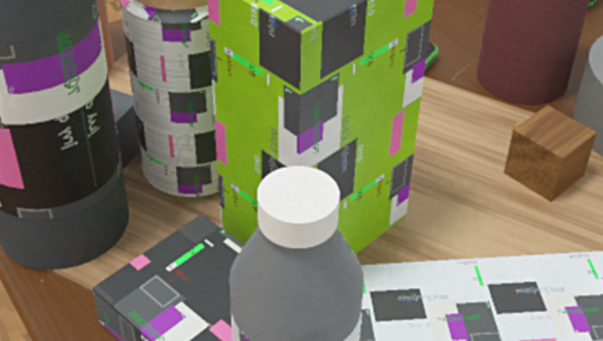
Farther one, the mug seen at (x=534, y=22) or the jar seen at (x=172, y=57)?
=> the mug
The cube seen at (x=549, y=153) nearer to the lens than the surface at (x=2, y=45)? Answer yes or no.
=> no
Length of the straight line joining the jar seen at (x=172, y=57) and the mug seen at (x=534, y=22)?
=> 249 mm
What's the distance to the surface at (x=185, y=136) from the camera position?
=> 498 mm
